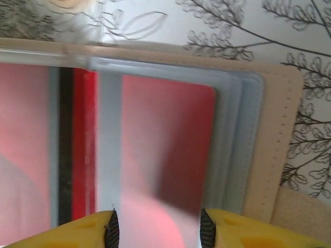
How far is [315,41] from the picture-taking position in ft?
0.26

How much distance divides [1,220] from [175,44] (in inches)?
4.27

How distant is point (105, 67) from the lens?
101mm

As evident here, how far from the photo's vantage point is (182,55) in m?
0.10

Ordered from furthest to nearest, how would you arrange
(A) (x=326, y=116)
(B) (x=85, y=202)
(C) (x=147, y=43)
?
1. (B) (x=85, y=202)
2. (C) (x=147, y=43)
3. (A) (x=326, y=116)

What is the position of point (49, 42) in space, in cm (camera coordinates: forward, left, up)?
(12.1, 5.6, 3.9)

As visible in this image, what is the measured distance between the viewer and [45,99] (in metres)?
0.10

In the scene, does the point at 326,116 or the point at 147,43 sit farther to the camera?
the point at 147,43

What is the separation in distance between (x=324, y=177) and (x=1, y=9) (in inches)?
6.68

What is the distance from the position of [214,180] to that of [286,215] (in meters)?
0.03

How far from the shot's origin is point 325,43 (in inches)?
3.12

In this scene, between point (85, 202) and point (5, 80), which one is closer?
point (5, 80)

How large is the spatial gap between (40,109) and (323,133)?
0.10 meters

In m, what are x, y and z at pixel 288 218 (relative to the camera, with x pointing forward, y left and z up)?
(0.095, -0.045, -0.035)

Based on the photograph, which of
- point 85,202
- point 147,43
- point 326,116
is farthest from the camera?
point 85,202

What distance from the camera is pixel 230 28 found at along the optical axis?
9.0cm

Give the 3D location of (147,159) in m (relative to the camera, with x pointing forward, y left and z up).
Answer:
(0.102, 0.007, -0.014)

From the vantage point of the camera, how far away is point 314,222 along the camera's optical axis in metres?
0.09

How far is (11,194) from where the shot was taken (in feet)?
0.36

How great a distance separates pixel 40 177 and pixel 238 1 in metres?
0.11

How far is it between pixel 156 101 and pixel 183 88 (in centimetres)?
1.1

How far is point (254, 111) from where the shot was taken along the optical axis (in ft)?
0.30

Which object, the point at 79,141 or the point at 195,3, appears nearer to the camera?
the point at 195,3
